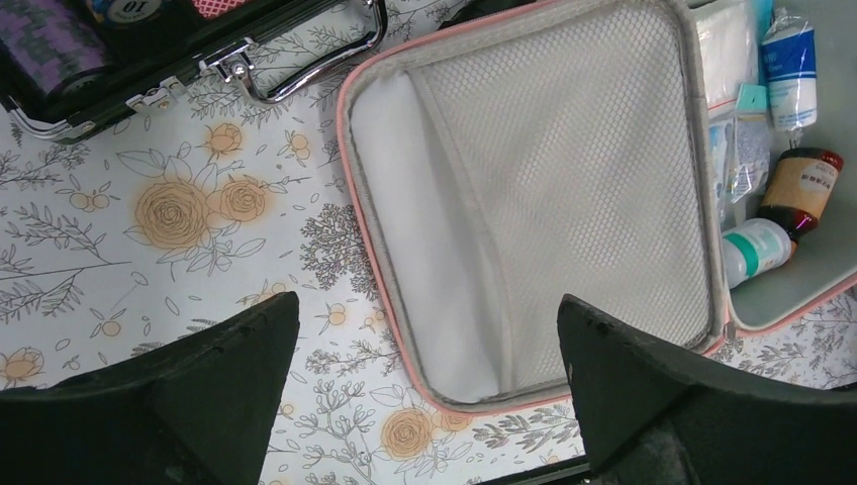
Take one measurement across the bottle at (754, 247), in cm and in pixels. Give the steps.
Real size ≈ 4.5 cm
Endpoints: (743, 223), (765, 271)
Size in pixels = √((765 - 743)² + (271 - 223)²) = 53 px
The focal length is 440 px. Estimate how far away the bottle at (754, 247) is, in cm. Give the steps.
Distance = focal length × real size / size in pixels = 440 × 4.5 / 53 = 37.4 cm
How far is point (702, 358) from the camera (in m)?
0.089
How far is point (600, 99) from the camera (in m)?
0.271
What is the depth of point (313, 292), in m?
0.294
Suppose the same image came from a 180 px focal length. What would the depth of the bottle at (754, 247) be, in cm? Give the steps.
Distance = focal length × real size / size in pixels = 180 × 4.5 / 53 = 15.3 cm
